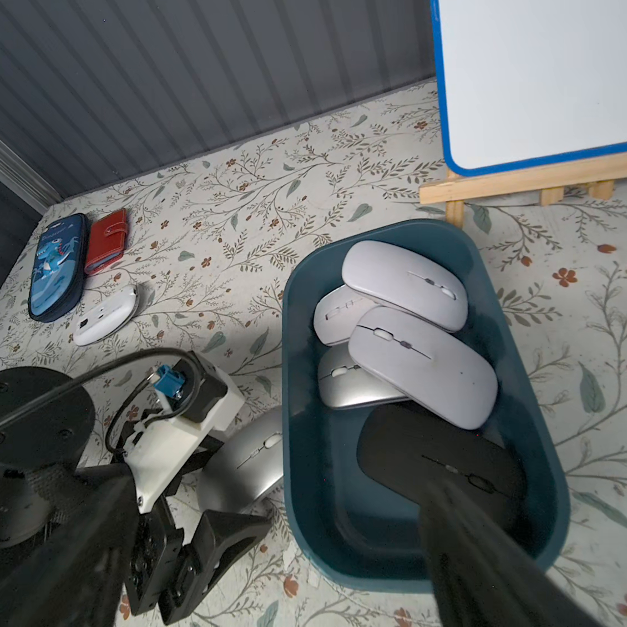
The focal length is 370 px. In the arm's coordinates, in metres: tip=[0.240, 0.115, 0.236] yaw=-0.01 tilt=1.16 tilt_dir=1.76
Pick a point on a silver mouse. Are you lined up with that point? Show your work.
Silver mouse: pixel (243, 468)
Spot straight below the gripper: (415, 562)
Offset right in the image ≈ -0.118 m
Offset up in the image ≈ 0.059 m
Image right, in the arm's axes = (cos(yaw), sin(yaw)) = (cos(-0.01), sin(-0.01)) = (1.000, -0.010)
Image up, in the arm's axes = (-sin(yaw), cos(yaw)) = (0.010, 1.000)
Move = offset right × image right + offset up × image up = -0.118 × (1.000, -0.010) + 0.059 × (0.010, 1.000) = (-0.117, 0.060) m
Target = tip + move = (0.240, 0.115) + (-0.117, 0.060) = (0.123, 0.175) m
Length of the move = √((-0.117)² + 0.060²) = 0.131 m
Lined up (within 0.02 m)? 0.131 ≥ 0.02, so no
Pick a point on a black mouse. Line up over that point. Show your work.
Black mouse: pixel (414, 450)
Spot straight below the gripper: (415, 562)
Offset right in the image ≈ 0.013 m
Offset up in the image ≈ 0.064 m
Image right, in the arm's axes = (cos(yaw), sin(yaw)) = (cos(-0.01), sin(-0.01)) = (1.000, -0.010)
Image up, in the arm's axes = (-sin(yaw), cos(yaw)) = (0.010, 1.000)
Move = offset right × image right + offset up × image up = 0.013 × (1.000, -0.010) + 0.064 × (0.010, 1.000) = (0.014, 0.064) m
Target = tip + move = (0.240, 0.115) + (0.014, 0.064) = (0.254, 0.179) m
Length of the move = √(0.014² + 0.064²) = 0.066 m
Lined up before the move (within 0.02 m)? 0.066 ≥ 0.02, so no
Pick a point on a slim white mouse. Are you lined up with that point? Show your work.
Slim white mouse: pixel (399, 345)
Spot straight below the gripper: (415, 562)
Offset right in the image ≈ 0.021 m (measured parallel to the ground, though from here the point appears left of the landing spot)
Offset up in the image ≈ 0.129 m
Image right, in the arm's axes = (cos(yaw), sin(yaw)) = (cos(-0.01), sin(-0.01)) = (1.000, -0.010)
Image up, in the arm's axes = (-sin(yaw), cos(yaw)) = (0.010, 1.000)
Move = offset right × image right + offset up × image up = 0.021 × (1.000, -0.010) + 0.129 × (0.010, 1.000) = (0.022, 0.129) m
Target = tip + move = (0.240, 0.115) + (0.022, 0.129) = (0.262, 0.244) m
Length of the move = √(0.022² + 0.129²) = 0.131 m
Lined up (within 0.02 m)? 0.131 ≥ 0.02, so no
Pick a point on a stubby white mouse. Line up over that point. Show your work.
Stubby white mouse: pixel (343, 306)
Spot straight below the gripper: (415, 562)
Offset right in the image ≈ -0.025 m
Offset up in the image ≈ 0.188 m
Image right, in the arm's axes = (cos(yaw), sin(yaw)) = (cos(-0.01), sin(-0.01)) = (1.000, -0.010)
Image up, in the arm's axes = (-sin(yaw), cos(yaw)) = (0.010, 1.000)
Move = offset right × image right + offset up × image up = -0.025 × (1.000, -0.010) + 0.188 × (0.010, 1.000) = (-0.023, 0.188) m
Target = tip + move = (0.240, 0.115) + (-0.023, 0.188) = (0.217, 0.303) m
Length of the move = √((-0.023)² + 0.188²) = 0.189 m
Lined up before the move (within 0.02 m)? 0.189 ≥ 0.02, so no
